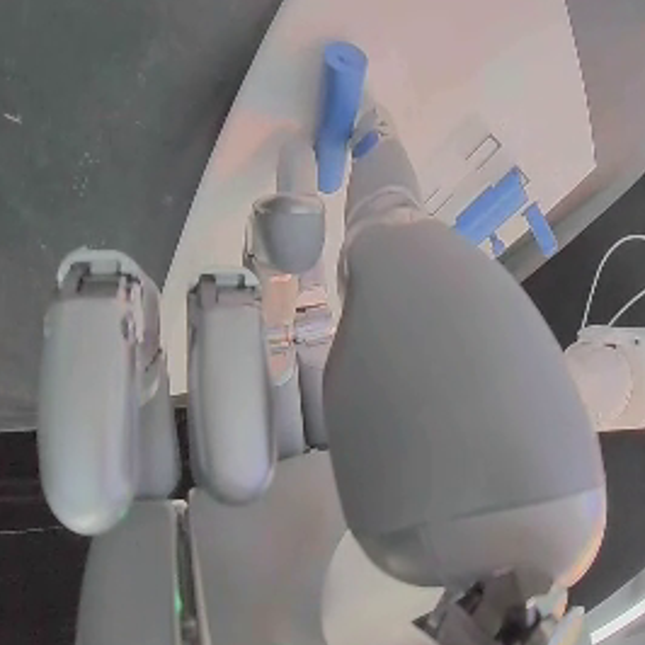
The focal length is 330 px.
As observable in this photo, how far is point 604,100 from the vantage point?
0.176 m

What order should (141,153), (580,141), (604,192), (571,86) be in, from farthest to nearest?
(604,192) > (580,141) > (571,86) > (141,153)

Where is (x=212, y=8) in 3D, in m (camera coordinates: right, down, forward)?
(-0.034, -0.070, 0.073)

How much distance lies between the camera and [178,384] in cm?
29.9

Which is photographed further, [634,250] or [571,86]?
[634,250]

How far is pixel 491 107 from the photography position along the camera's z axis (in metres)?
0.141

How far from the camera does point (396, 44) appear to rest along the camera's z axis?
3.83 inches

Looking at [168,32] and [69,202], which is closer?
[168,32]

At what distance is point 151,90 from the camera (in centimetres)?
8.7

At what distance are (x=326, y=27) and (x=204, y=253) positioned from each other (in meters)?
0.104

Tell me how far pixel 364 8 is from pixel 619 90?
10.34 inches

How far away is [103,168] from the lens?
0.334 feet

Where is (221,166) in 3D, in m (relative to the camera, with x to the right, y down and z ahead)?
(-0.040, -0.047, 0.119)

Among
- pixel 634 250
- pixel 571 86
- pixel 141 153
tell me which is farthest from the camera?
pixel 634 250

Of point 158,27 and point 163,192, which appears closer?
point 158,27

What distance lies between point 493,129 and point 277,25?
0.453 ft

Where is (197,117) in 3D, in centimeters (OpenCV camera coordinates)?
(-4.6, -5.6, 10.2)

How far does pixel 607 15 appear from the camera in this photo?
0.104m

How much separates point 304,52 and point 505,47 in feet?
0.314

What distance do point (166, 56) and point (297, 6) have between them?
0.042 meters

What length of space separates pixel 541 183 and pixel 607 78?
0.334 feet

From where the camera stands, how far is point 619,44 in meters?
0.126

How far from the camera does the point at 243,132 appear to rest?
10.9 cm
